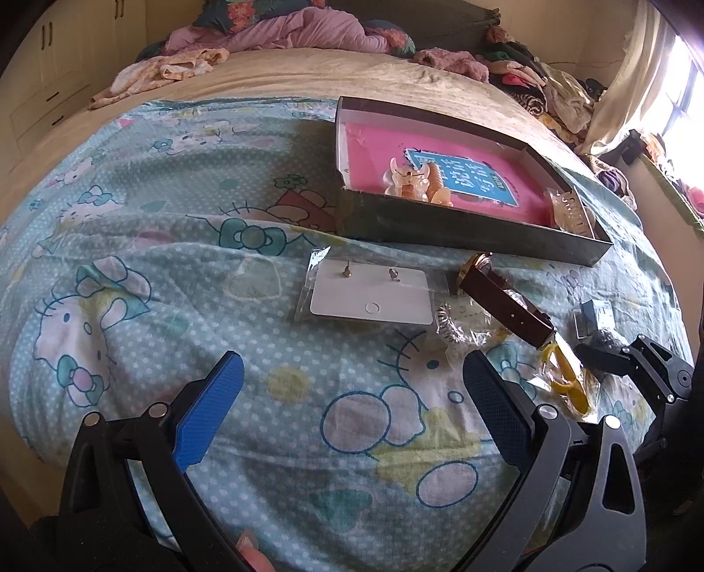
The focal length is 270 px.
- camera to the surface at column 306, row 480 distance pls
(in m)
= 0.097
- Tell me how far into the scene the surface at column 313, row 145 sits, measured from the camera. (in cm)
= 25.1
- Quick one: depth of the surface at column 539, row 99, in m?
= 1.050
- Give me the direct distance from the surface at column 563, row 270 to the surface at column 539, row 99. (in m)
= 1.653
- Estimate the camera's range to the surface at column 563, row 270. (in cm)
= 20.1
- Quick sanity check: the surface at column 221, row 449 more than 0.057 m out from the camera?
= Yes.
